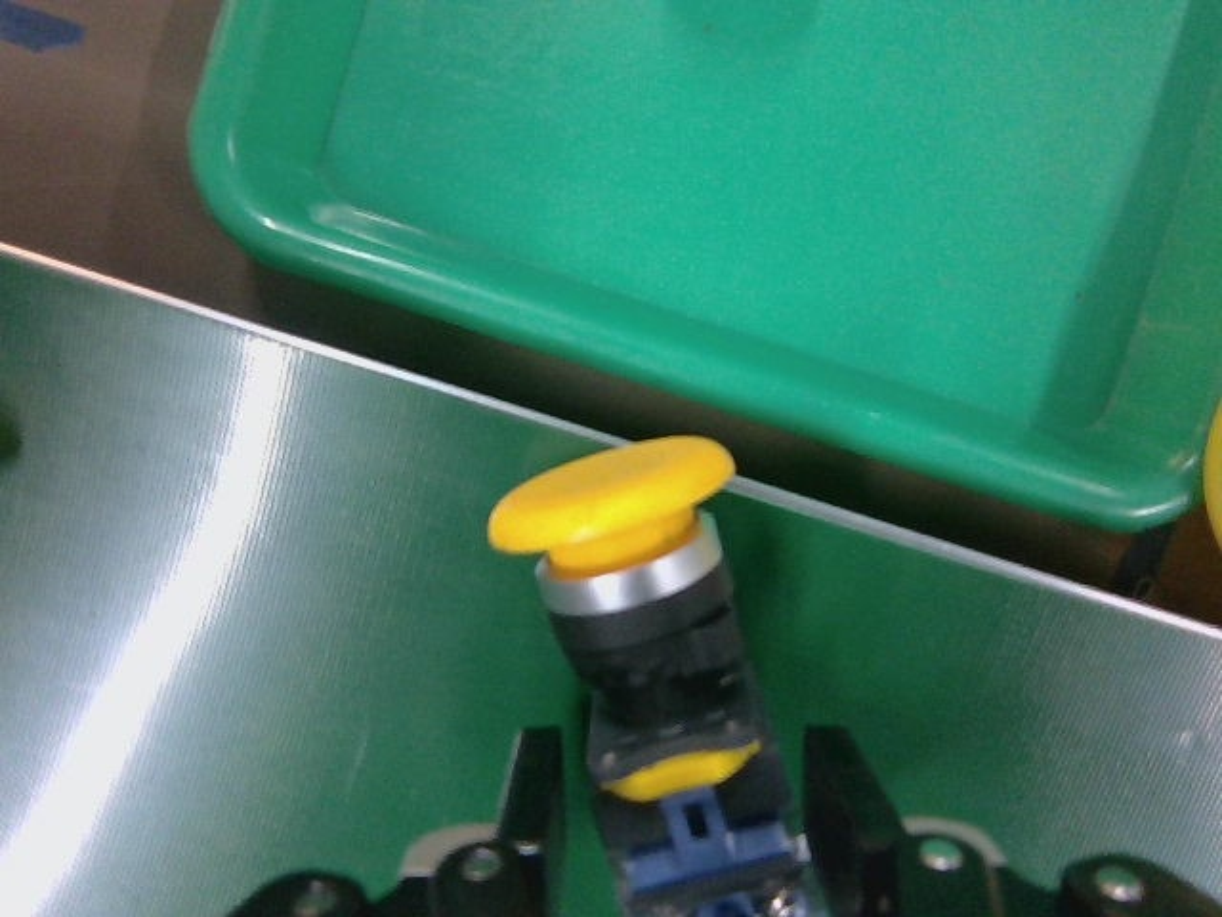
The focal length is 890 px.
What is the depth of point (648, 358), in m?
0.200
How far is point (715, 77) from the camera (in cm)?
22.1
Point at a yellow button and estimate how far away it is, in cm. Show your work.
Location: (608, 511)
Edges: (498, 548), (734, 469)
Size in pixels = sqrt((734 - 498)^2 + (548 - 469)^2) = 249 px
Real size ≈ 3.8 cm
Distance = focal length * real size / size in pixels = 890 * 3.8 / 249 = 13.6 cm
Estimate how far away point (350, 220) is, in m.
0.214
